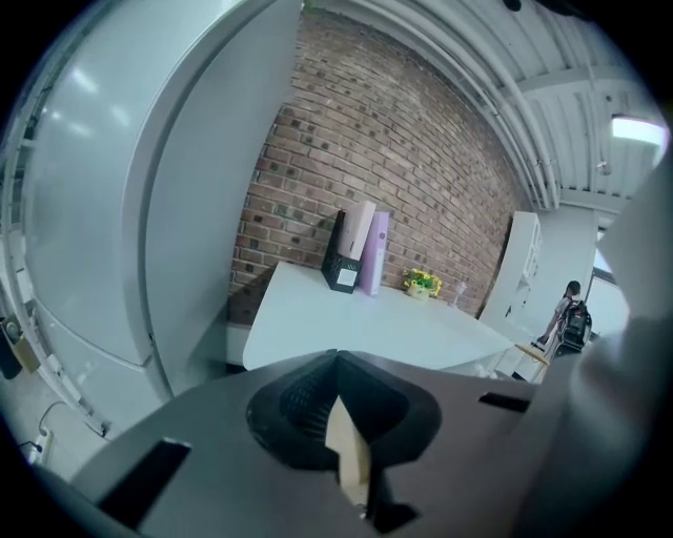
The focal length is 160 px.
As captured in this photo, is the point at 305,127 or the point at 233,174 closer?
the point at 233,174

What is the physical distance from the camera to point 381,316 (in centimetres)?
49.5

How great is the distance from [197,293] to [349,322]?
1.381ft

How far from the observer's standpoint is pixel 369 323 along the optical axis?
17.00 inches

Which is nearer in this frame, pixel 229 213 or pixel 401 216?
pixel 229 213

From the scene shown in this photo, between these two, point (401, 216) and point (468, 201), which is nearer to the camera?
point (401, 216)

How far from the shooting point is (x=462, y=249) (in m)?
1.13

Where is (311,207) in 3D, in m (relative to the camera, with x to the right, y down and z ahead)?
(-0.125, -0.299, 0.737)

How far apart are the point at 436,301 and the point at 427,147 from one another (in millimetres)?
1078

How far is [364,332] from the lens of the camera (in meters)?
0.37

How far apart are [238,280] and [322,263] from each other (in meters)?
0.44

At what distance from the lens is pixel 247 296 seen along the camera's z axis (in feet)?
2.51

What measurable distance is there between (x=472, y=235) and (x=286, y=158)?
1.53m

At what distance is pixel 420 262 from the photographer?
3.339 feet

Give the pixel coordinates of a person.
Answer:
[572,322]

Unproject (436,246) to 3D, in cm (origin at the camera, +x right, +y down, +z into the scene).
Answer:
(71.6, -16.2, 102.9)

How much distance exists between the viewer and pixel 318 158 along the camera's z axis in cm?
67.8

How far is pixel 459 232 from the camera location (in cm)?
107.0
